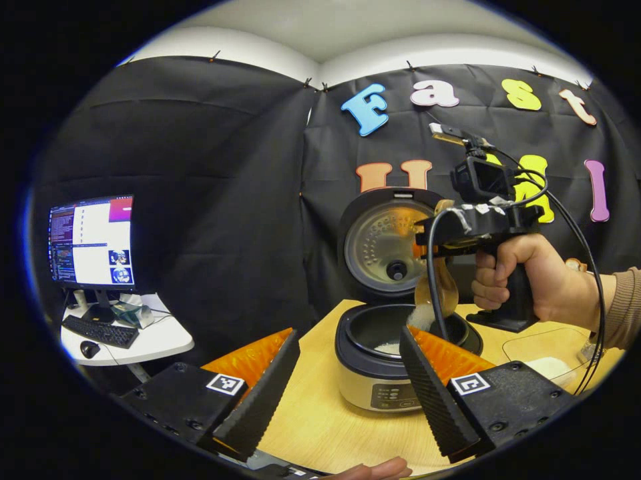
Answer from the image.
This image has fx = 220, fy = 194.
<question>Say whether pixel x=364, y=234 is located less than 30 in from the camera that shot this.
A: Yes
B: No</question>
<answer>A</answer>
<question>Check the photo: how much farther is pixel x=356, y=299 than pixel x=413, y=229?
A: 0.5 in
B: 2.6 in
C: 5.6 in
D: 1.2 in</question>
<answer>B</answer>
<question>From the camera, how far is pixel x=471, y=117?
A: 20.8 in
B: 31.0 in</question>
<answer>A</answer>
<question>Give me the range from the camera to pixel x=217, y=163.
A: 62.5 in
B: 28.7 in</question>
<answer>B</answer>
